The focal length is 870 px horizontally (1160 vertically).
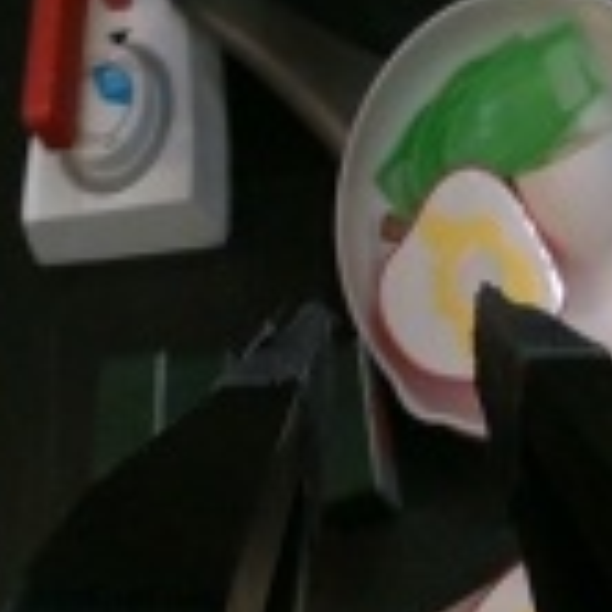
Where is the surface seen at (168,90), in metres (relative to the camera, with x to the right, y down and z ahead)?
(-0.051, -0.060, 0.323)

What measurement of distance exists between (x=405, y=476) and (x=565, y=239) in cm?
7.9

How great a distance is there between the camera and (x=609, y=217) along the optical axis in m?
0.280

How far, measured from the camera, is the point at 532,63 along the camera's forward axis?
0.288m

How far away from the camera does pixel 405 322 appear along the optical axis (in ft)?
0.924

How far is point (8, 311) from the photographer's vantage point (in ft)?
1.164

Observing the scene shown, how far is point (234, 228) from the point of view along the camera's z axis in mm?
335

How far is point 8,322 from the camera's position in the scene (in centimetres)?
35.3

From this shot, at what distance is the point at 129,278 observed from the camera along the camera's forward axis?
0.343m

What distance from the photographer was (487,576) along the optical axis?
0.890ft

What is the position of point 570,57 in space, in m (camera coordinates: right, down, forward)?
(0.090, -0.064, 0.287)

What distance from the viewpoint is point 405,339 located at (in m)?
0.282

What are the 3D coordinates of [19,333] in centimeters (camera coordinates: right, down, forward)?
(-11.3, 0.8, 35.1)
